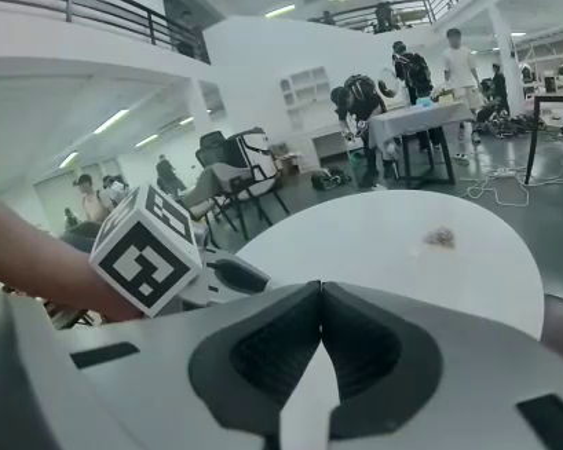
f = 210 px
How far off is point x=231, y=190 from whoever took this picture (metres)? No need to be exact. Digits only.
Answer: 1.91
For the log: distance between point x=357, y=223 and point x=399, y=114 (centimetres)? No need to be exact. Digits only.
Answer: 153
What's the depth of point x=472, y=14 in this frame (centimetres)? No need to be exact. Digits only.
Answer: 178
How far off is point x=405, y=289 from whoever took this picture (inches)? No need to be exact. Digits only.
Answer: 9
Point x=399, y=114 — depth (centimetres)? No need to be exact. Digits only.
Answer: 136
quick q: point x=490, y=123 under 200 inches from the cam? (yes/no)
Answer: Yes.
